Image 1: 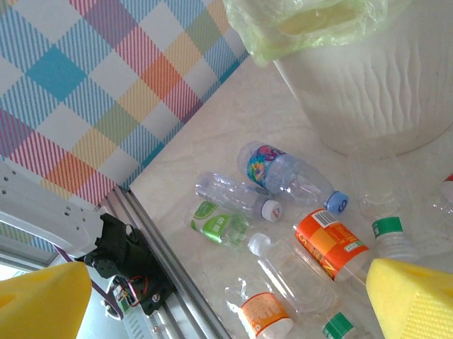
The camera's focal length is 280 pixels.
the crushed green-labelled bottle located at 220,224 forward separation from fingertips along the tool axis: 11.6 inches
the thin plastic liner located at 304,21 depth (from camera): 10.2 inches
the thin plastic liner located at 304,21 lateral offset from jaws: Right: 2.9 inches
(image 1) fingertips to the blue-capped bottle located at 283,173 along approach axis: 12.5 inches
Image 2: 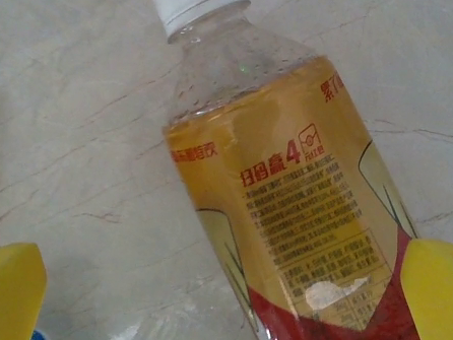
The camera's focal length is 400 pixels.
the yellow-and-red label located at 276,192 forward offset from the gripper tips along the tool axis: 1.0 inches
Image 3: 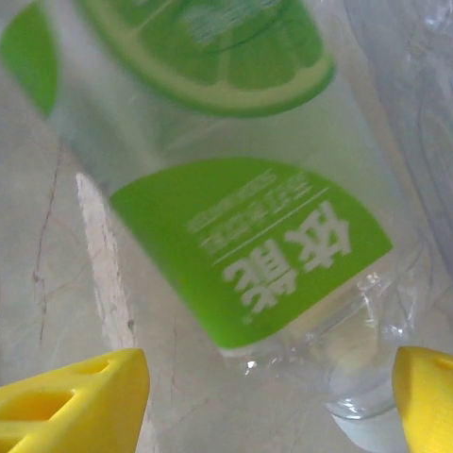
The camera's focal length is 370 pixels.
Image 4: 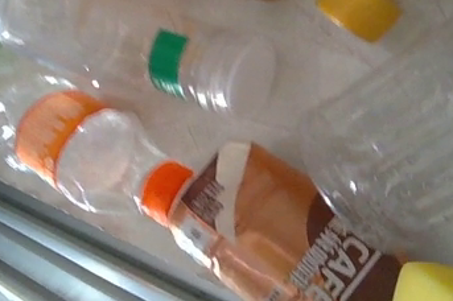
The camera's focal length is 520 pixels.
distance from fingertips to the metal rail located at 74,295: 11.1 inches
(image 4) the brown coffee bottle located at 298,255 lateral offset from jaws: Right: 2.0 inches
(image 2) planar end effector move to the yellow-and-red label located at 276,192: Right: 0.6 inches, then up: 0.0 inches
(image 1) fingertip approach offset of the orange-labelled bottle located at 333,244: 7.6 inches
